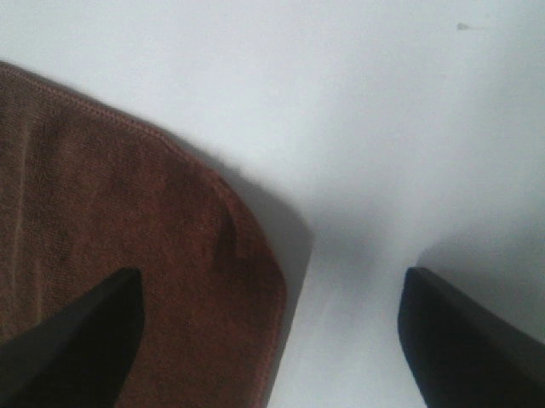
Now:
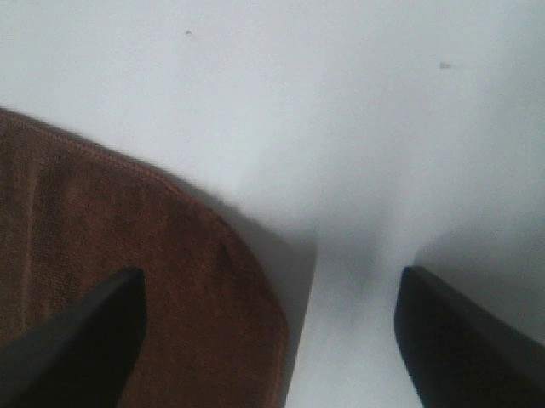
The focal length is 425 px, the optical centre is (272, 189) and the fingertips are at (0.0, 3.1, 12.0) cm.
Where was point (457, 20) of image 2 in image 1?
out of view
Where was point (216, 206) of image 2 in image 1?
[217, 166]
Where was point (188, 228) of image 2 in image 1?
[188, 188]
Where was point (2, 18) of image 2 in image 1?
out of view
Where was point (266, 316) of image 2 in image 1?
[264, 277]
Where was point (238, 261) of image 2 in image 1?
[238, 222]
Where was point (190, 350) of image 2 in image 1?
[185, 313]
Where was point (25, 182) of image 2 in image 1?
[17, 136]
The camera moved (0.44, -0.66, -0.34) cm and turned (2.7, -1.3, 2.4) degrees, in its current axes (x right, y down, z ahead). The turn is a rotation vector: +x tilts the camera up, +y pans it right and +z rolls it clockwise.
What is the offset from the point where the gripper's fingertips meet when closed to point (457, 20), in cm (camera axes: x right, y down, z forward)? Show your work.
Match in image 1: out of view, so can't triangulate
Estimated depth ≈ 12.4 cm
Right of the camera = (x − centre x) × depth / focal length = (457 − 272) × 12.4 / 425 = 5.4 cm
Down from the camera = (y − centre y) × depth / focal length = (20 − 189) × 12.4 / 425 = -4.9 cm
Offset = (right, down, depth) − fingertips = (5.4, -4.9, 12.4) − (0.0, 3.1, 12.0) = (5.4, -8.0, 0.4) cm
Would closing now pinch that exact spot? no
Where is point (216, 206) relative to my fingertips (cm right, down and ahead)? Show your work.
Match in image 1: (217, 166)
Lens distortion: small
Without the rotation = (217, 166) rotated by (-2.7, 1.3, -2.4) degrees = (226, 188)
Parallax in y = 188 − 206 = -18 px
Pixels from centre = 188 − 189 = -1 px
Depth = (focal length × move down − pixels from centre × move ahead) / parallax = (425 × (-0.66) − (-1) × (-0.34)) / (-18) = (-280.5 − 0.34) / (-18) = -280.84 / (-18) = 15.6 cm
Right of the camera = (x − centre x) × depth / focal length = (216 − 272) × 15.6 / 425 = -2.1 cm
Down from the camera = (y − centre y) × depth / focal length = (206 − 189) × 15.6 / 425 = 0.6 cm
Offset = (right, down, depth) − fingertips = (-2.1, 0.6, 15.6) − (0.0, 3.1, 12.0) = (-2.1, -2.5, 3.6) cm
Would closing now pinch that exact spot? no
